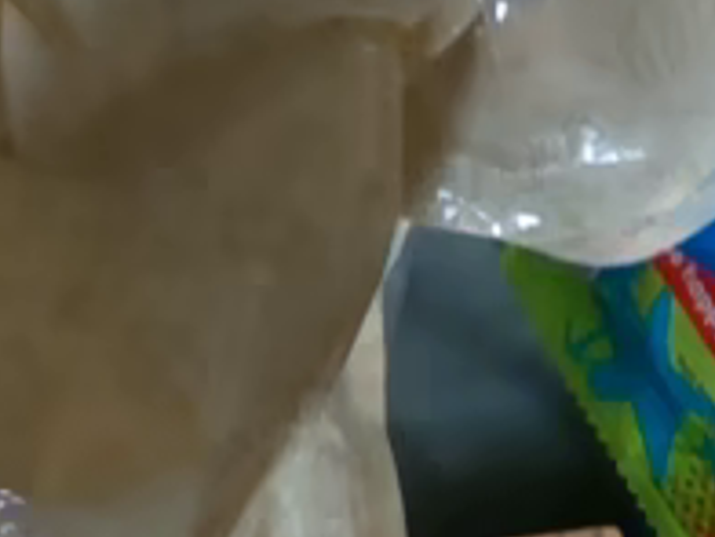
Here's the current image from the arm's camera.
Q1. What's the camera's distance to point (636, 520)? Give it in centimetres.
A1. 22.0

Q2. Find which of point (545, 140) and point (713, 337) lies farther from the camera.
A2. point (713, 337)

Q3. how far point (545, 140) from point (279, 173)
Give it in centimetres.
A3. 2.5

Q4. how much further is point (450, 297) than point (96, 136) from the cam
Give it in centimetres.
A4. 10.8

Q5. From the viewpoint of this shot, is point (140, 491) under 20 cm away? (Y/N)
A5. Y

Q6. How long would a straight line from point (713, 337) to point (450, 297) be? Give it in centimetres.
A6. 5.2

